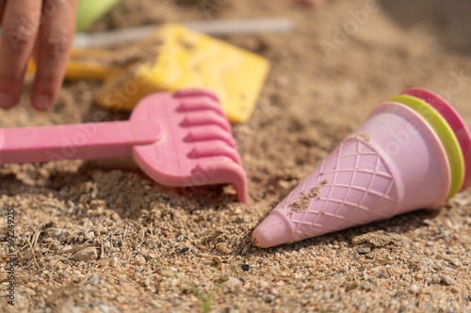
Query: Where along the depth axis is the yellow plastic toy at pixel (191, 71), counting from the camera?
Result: about 25.2in
